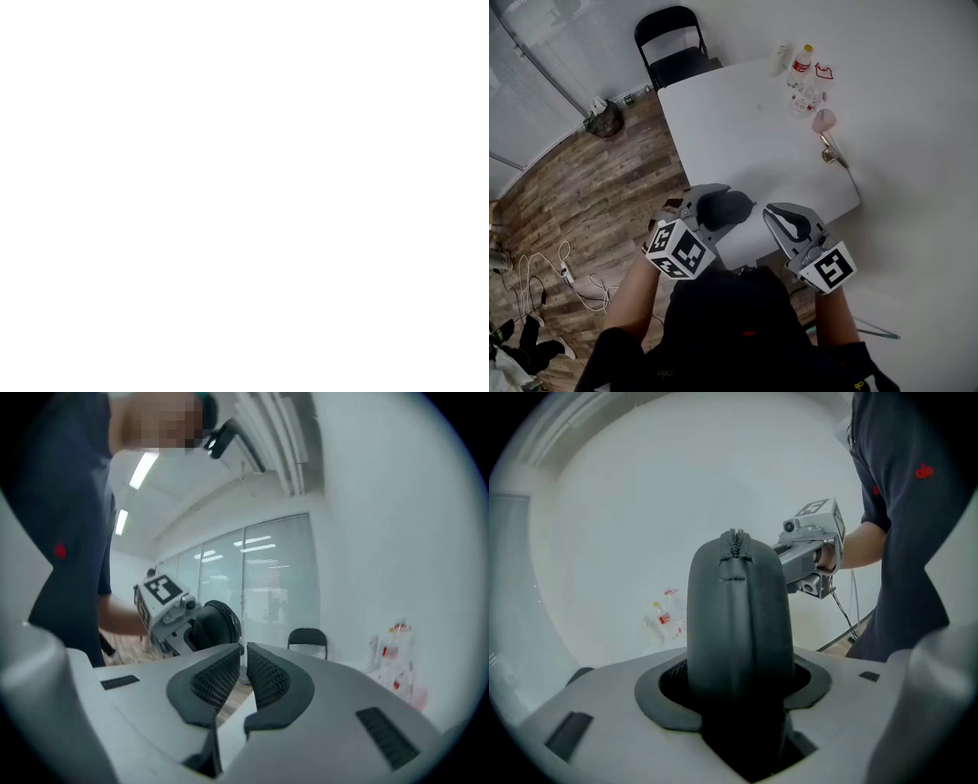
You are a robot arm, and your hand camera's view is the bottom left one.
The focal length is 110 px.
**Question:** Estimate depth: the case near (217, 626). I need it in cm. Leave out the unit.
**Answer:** 14.4

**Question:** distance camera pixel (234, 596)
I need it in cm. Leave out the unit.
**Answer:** 193.4

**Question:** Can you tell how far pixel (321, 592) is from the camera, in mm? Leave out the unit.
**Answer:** 1245

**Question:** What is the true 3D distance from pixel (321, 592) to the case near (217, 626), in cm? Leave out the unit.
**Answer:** 147.7

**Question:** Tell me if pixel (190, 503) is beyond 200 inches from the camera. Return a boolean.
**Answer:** false

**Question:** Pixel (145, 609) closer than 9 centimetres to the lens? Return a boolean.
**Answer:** false

